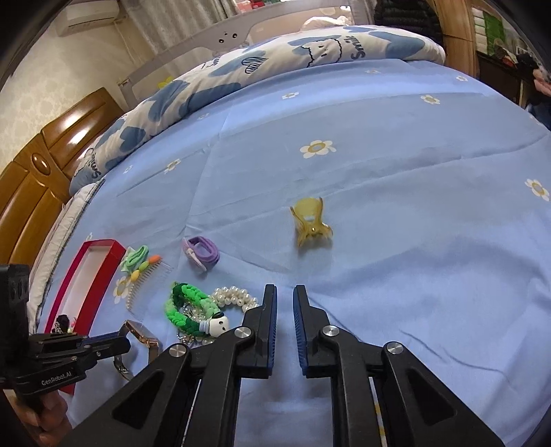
**Not the pixel distance, the real one: how far is the spot at [108, 228] from the spot at [408, 361] in inches? Leave out the unit.**
21.3

**Need depth of the spot at [166, 159] from the camera. In inches, please. Leave out the unit.**
18.4

**what depth is the spot at [108, 228] at
In inches, please. Leave out the unit.**
14.5

